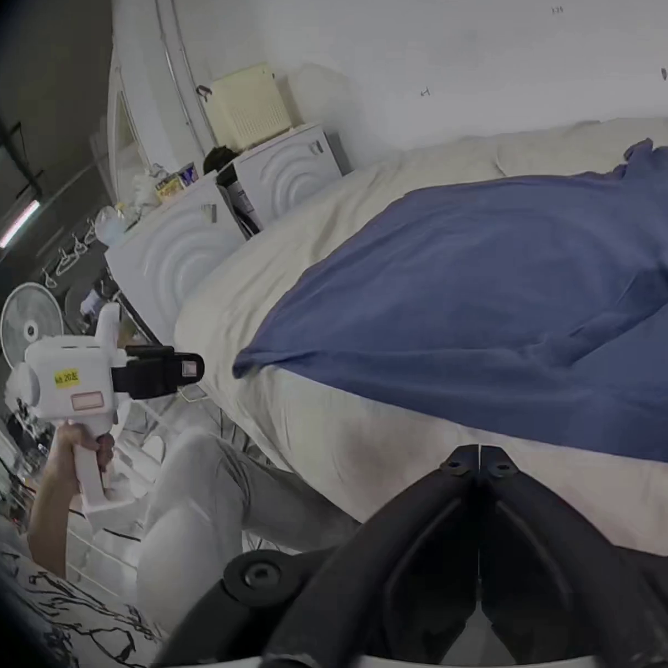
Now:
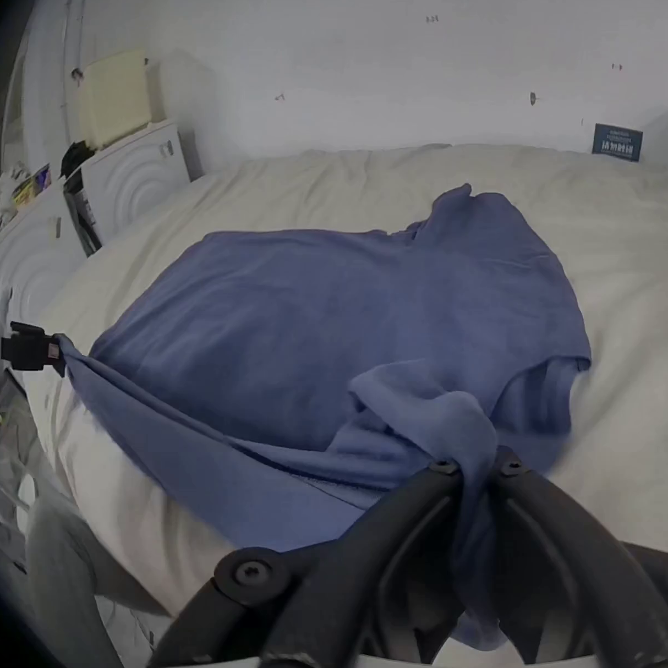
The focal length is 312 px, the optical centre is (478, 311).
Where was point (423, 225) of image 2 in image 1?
[627, 167]
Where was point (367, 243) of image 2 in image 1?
[587, 180]
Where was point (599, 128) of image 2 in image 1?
out of view
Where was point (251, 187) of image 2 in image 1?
[427, 164]
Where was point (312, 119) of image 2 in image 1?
[462, 109]
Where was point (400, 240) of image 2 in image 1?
[613, 177]
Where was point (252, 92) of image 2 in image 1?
[396, 91]
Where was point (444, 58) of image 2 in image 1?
[578, 44]
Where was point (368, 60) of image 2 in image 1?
[507, 52]
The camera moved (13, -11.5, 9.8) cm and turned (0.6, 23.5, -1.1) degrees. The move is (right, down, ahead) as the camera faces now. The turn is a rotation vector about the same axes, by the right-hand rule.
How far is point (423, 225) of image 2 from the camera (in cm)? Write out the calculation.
In image 1: (627, 167)
Lens distortion: too large to triangulate
Estimated depth ≈ 41.4 cm
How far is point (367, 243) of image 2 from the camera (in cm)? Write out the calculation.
In image 1: (587, 180)
Lens distortion: too large to triangulate
Estimated depth ≈ 40.0 cm
